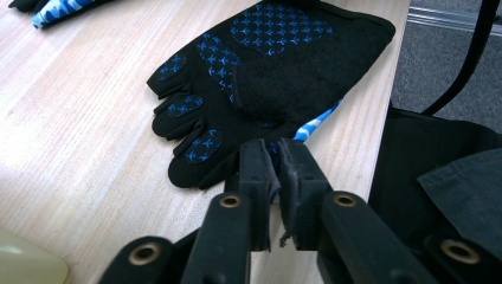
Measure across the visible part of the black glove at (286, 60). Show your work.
True size: about 12.4 cm
Edge pixels: (163, 136), (362, 14)
Size in pixels = sqrt((362 - 163)^2 + (136 - 14)^2) = 233 px
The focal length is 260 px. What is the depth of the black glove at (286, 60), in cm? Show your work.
Distance from the camera = focal length * true size / size in pixels = 260 * 12.4 / 233 = 13.8 cm
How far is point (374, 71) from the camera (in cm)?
13.4
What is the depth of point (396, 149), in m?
0.216
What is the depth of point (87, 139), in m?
0.130
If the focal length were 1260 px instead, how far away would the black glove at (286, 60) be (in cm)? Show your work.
Distance from the camera = focal length * true size / size in pixels = 1260 * 12.4 / 233 = 67.1 cm
